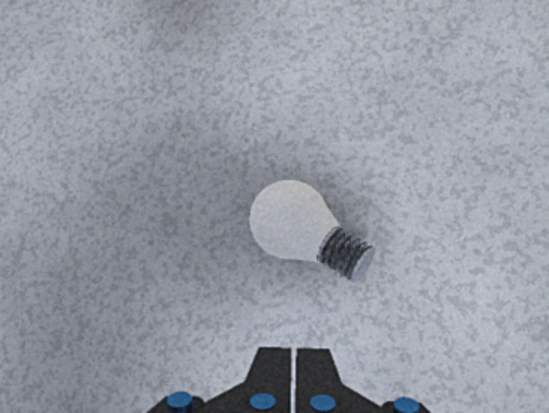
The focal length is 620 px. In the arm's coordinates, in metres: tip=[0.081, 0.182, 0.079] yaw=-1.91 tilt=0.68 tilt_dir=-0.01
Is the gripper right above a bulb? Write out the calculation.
Bulb: pixel (306, 230)
Spot straight below the gripper: (368, 384)
Offset right in the image ≈ -0.019 m
Offset up in the image ≈ 0.056 m
Image right, in the arm's axes = (cos(yaw), sin(yaw)) = (cos(-1.91), sin(-1.91)) = (-0.333, -0.943)
Image up, in the arm's axes = (-sin(yaw), cos(yaw)) = (0.943, -0.333)
Move = offset right · image right + offset up · image up = -0.019 · (-0.333, -0.943) + 0.056 · (0.943, -0.333) = (0.059, -0.001) m
New position = tip + move = (0.081, 0.182) + (0.059, -0.001) = (0.140, 0.181) m
Length of the move = √(0.059² + (-0.001)²) = 0.059 m
Lined up (within 0.02 m)? 0.059 ≥ 0.02, so no
